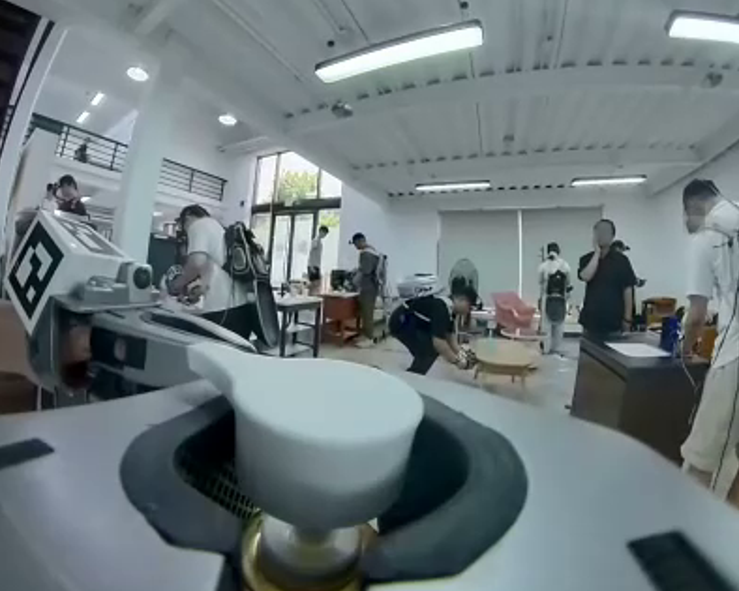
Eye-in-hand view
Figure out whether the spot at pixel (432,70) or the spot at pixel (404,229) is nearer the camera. The spot at pixel (432,70)
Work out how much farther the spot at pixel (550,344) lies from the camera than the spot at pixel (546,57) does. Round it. 267 cm
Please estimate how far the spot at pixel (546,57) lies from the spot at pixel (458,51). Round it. 78 cm
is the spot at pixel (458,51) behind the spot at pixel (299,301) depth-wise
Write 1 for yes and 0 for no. 0
